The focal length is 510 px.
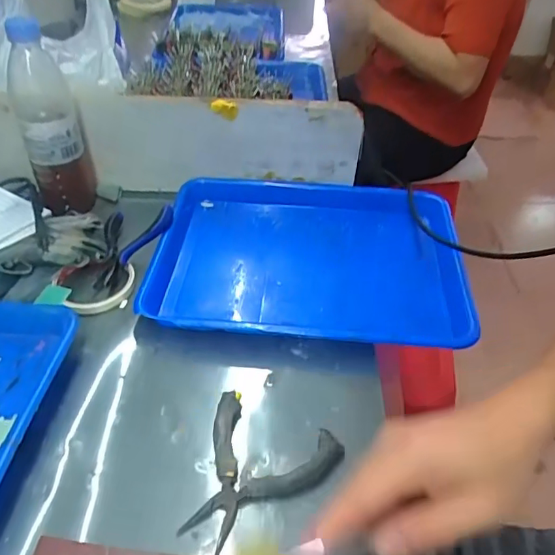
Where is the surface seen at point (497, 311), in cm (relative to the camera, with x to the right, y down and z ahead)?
(50.9, 7.9, 118.1)

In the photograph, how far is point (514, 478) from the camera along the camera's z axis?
28.6 cm

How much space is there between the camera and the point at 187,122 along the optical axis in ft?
1.946

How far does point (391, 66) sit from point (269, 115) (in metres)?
0.484

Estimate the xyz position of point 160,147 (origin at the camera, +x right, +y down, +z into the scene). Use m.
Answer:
(-0.143, -0.159, 0.623)

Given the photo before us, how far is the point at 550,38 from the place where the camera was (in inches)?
67.77

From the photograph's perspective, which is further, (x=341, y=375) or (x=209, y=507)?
(x=341, y=375)

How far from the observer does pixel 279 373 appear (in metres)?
0.475

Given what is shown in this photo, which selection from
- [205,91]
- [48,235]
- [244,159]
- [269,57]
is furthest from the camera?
[269,57]

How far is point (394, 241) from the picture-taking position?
23.73 inches

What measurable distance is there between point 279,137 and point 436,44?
0.471 metres

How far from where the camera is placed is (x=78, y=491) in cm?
39.1

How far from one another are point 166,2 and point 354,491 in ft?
3.848

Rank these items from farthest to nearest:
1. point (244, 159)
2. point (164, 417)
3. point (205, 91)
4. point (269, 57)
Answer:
point (269, 57) > point (205, 91) > point (244, 159) > point (164, 417)

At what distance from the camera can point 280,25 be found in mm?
1185

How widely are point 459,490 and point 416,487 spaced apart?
0.90 inches

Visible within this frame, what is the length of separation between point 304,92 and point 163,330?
540 mm

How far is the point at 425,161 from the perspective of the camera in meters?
1.044

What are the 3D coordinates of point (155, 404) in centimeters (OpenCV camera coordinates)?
(-10.8, 11.2, 45.1)

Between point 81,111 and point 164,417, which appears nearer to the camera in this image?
point 164,417

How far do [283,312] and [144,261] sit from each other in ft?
0.536

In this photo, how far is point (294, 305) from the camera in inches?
20.94

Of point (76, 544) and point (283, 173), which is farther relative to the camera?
point (283, 173)
